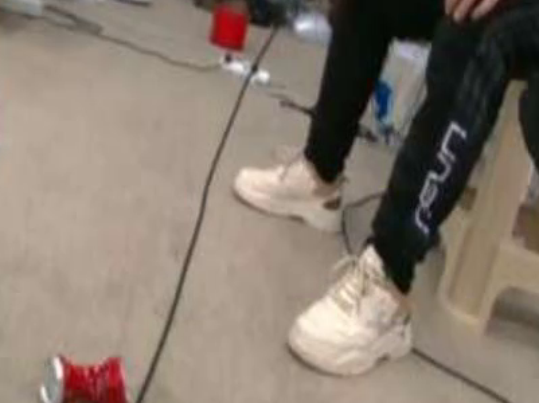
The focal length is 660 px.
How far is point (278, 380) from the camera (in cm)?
103.7
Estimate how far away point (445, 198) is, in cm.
115.2
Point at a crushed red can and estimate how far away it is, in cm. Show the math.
Position in the image: (88, 386)
Opposite edges: (42, 384), (127, 386)
Size in the image = sqrt((127 - 42)^2 + (386 - 384)^2) = 85 px
True size ≈ 10.9 cm
Distance from the camera = focal length * true size / size in the image = 660 * 10.9 / 85 = 84.6 cm
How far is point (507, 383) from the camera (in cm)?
122.1
